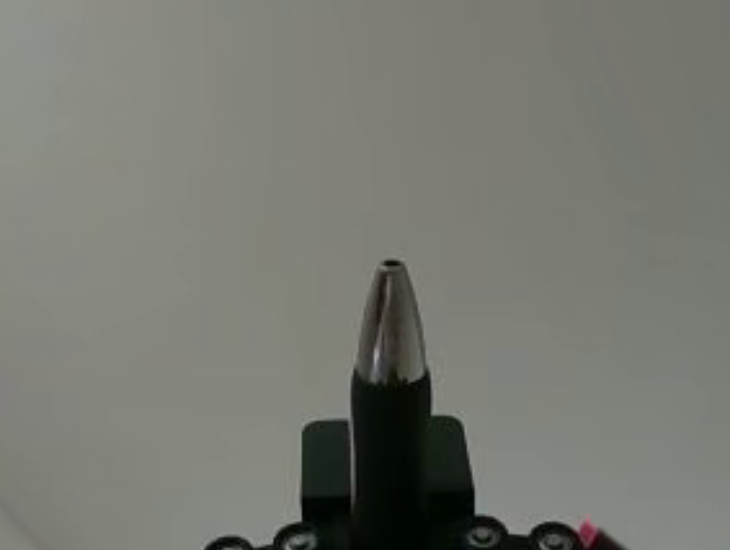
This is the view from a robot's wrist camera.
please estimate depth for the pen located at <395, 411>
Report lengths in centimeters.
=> Roughly 15cm from the viewpoint.
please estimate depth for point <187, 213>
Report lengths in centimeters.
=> Roughly 50cm from the viewpoint.
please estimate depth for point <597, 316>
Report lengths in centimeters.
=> Roughly 41cm from the viewpoint.
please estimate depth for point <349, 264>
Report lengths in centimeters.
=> Roughly 47cm from the viewpoint.
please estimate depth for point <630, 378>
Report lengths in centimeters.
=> Roughly 43cm from the viewpoint.
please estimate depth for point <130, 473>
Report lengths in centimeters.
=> Roughly 73cm from the viewpoint.
